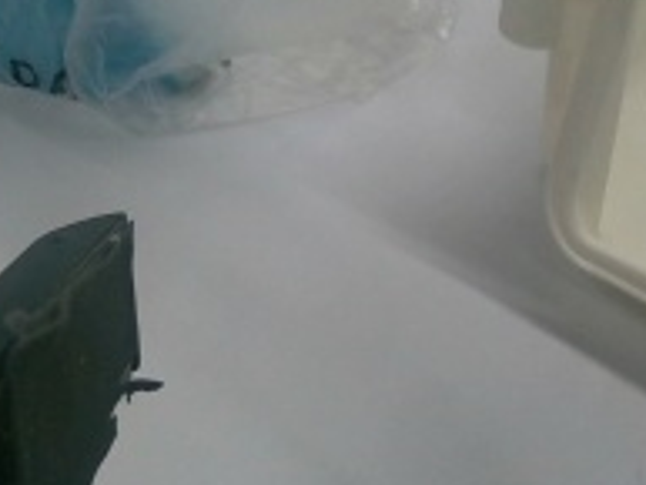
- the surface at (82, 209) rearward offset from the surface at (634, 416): 5 cm
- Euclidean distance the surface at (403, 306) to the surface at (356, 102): 9 cm
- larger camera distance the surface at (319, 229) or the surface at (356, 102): The surface at (356, 102)
